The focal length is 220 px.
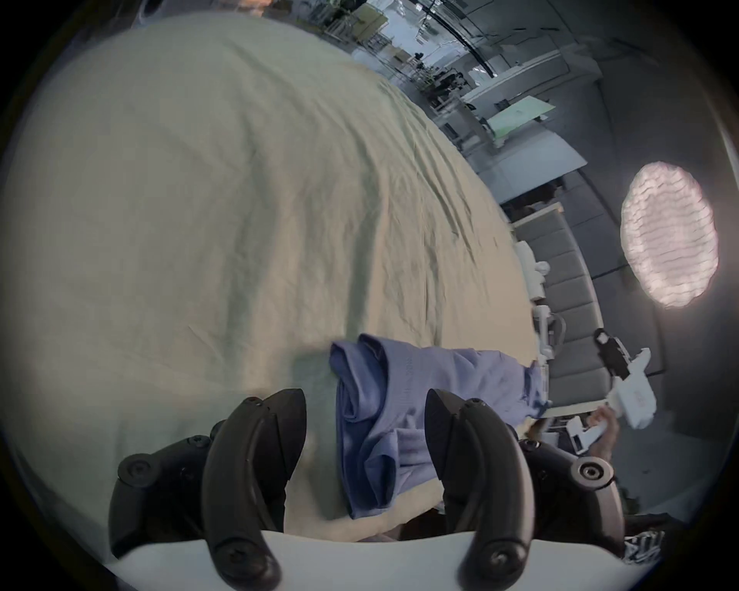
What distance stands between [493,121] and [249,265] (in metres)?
4.874

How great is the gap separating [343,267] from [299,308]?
4.8 centimetres

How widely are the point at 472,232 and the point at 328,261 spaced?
39.5cm

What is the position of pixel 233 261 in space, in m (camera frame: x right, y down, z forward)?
(-0.075, -0.019, 0.106)

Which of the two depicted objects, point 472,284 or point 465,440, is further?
point 472,284

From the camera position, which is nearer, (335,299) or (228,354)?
(228,354)

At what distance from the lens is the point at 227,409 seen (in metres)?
0.082

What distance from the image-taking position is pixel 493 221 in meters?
0.718

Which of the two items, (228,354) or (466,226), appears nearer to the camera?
(228,354)

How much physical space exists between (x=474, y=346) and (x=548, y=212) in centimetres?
137.4

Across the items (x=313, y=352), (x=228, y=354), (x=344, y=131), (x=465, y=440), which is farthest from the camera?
(x=344, y=131)

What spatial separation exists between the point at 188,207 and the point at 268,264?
6.2cm

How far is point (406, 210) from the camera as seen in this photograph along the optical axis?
24.7 cm

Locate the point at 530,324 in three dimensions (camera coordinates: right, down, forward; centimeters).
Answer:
(66.6, 11.7, 74.6)

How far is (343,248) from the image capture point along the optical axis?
0.163 metres

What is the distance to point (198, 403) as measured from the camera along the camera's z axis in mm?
73

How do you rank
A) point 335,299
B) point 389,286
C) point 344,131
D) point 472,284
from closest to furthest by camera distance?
point 335,299
point 389,286
point 344,131
point 472,284

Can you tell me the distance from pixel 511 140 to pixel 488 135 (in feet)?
2.451

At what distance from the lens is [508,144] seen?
2.679 m

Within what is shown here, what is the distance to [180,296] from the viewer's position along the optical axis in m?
0.081

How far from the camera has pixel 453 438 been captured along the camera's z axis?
7.3 centimetres

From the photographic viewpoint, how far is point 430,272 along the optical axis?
0.243 metres

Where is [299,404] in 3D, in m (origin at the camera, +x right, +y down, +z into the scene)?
(-0.035, 0.053, 0.096)
